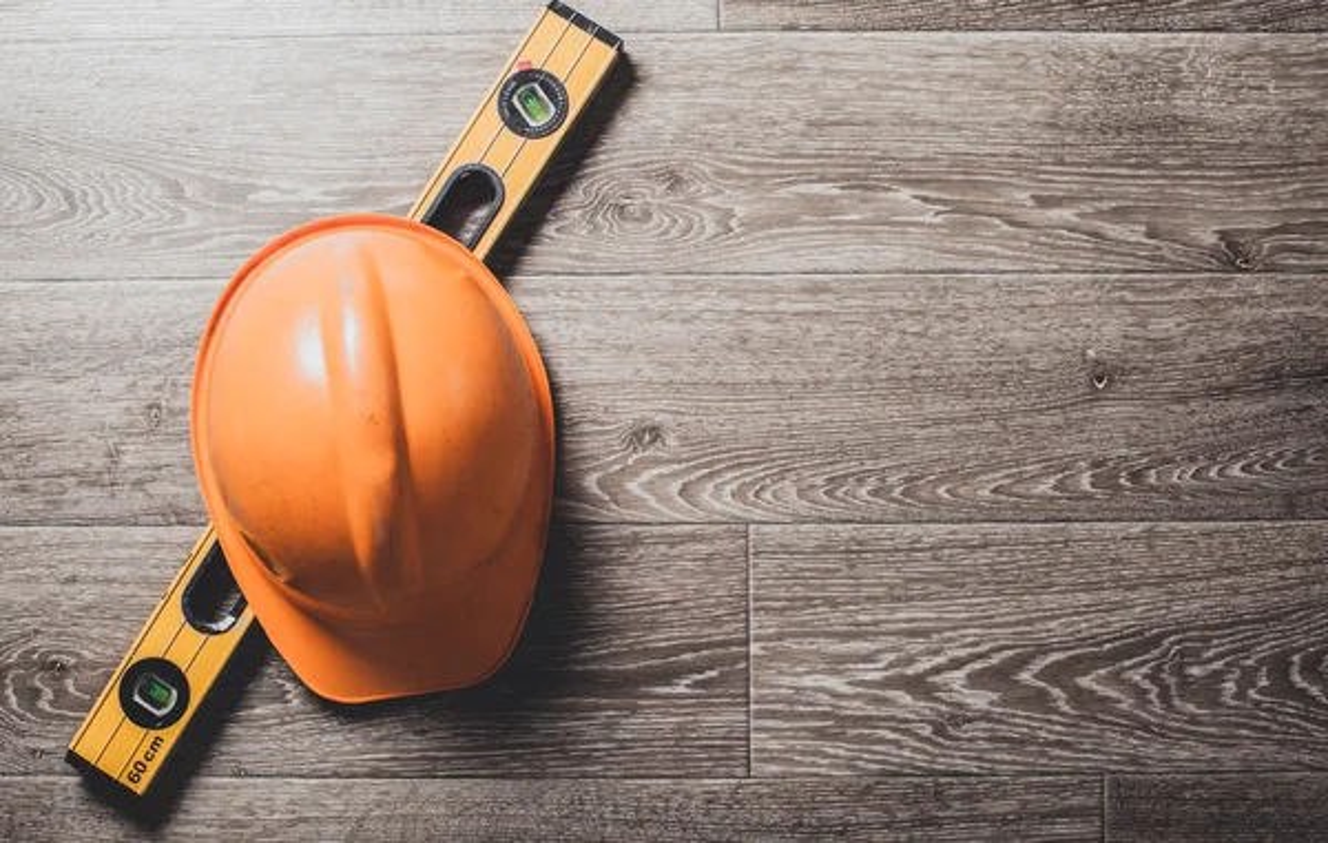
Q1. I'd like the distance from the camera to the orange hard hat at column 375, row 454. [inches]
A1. Around 40.8 inches.

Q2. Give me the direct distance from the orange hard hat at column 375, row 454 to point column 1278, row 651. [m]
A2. Roughly 0.665 metres in a straight line.

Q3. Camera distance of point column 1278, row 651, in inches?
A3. Depth: 49.2 inches.

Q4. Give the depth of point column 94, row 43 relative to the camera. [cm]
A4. I'd say 127.3 centimetres.

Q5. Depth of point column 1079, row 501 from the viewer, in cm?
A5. Roughly 125.2 centimetres.

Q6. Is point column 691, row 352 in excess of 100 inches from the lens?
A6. No.

